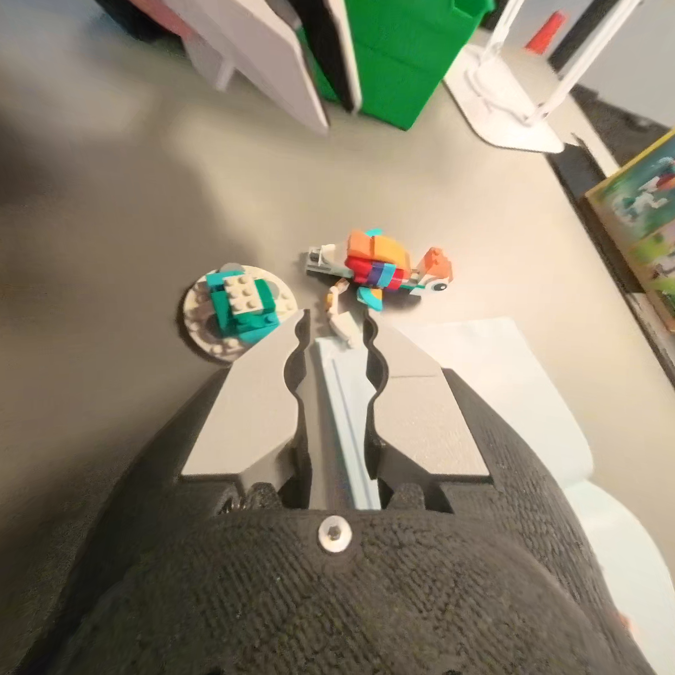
Camera-wise, the open instruction booklet located at (475,365) or the grey table located at (128,219), which is closer? -> The grey table.
Is the colourful lego model located at (380,266) or pixel (512,14) the nearer one? -> The colourful lego model located at (380,266).
Which one is farther, camera-wise: pixel (393,231) or pixel (24,358)? -> Pixel (393,231).
Between pixel (314,293) and pixel (590,230), what's closest to the camera? -> Pixel (314,293).
Find the distance between pixel (14,410) and the camera. (Unit: meters) -> 0.123 m.
Say whether pixel (374,436) is located less than 0.13 m from the camera that shot this. -> Yes.
